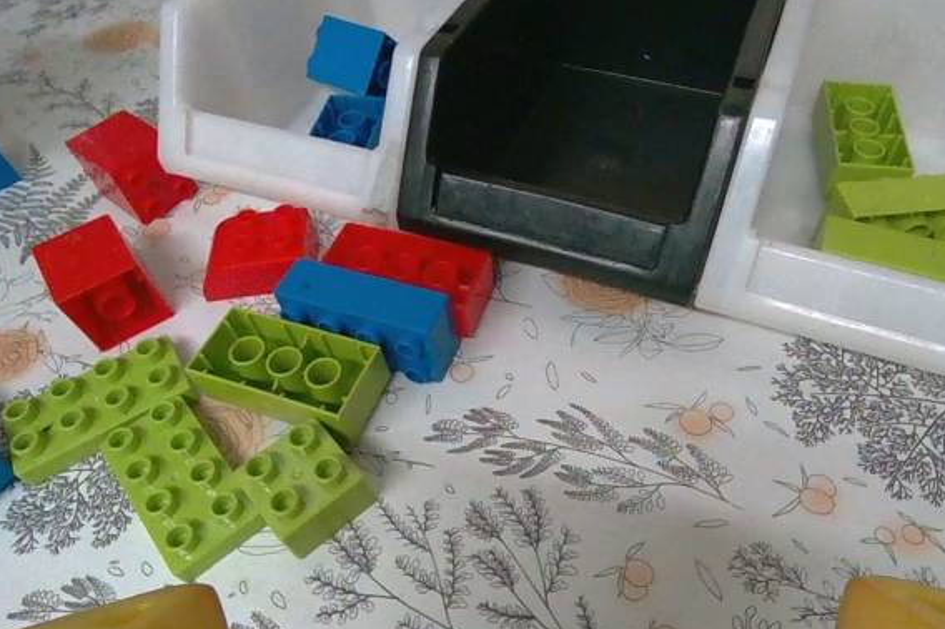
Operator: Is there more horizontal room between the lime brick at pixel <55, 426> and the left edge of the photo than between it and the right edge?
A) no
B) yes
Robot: A
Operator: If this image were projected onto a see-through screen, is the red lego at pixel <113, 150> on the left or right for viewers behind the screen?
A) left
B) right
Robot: B
